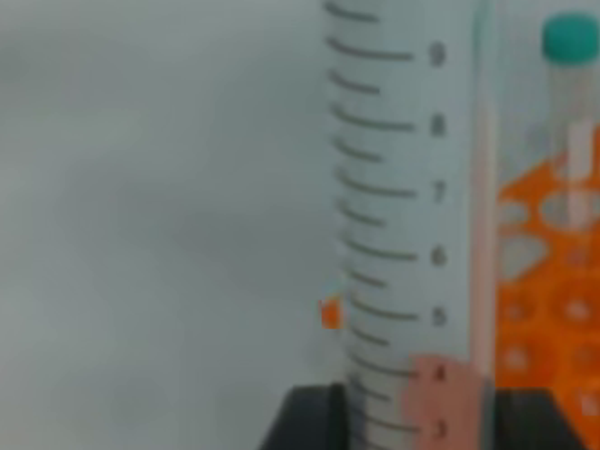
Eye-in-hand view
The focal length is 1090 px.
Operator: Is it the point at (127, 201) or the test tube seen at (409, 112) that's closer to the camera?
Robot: the test tube seen at (409, 112)
